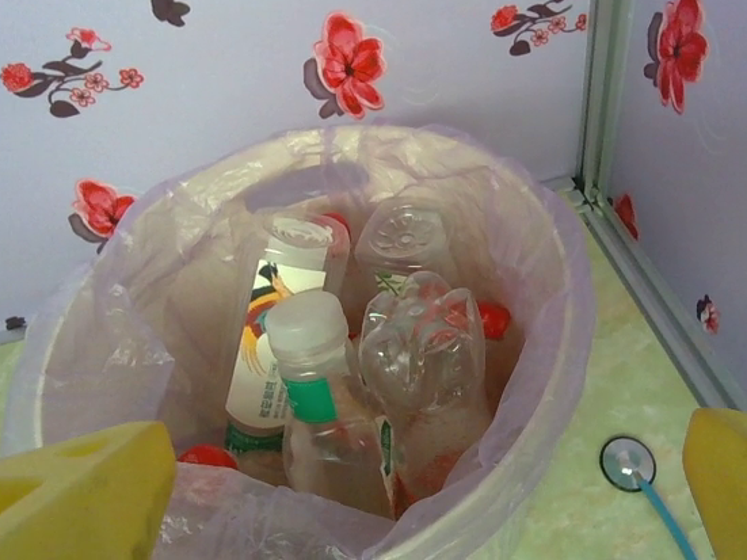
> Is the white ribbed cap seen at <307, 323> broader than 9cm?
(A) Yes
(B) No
(B)
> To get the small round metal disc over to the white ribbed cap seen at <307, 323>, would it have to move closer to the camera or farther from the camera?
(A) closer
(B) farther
(A)
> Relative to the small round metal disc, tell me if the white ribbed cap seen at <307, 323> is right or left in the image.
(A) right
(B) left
(B)
